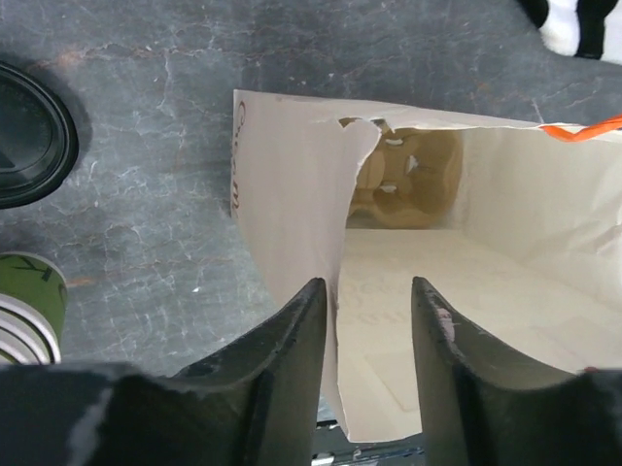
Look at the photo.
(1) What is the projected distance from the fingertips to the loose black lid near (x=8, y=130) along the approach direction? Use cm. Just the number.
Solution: 14.4
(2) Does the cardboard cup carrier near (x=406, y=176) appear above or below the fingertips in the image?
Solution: Above
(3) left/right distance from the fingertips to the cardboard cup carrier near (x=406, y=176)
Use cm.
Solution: right: 3.6
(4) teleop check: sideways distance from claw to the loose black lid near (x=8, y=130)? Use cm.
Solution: left: 23.3
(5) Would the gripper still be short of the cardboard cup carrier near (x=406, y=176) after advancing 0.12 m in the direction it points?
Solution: Yes
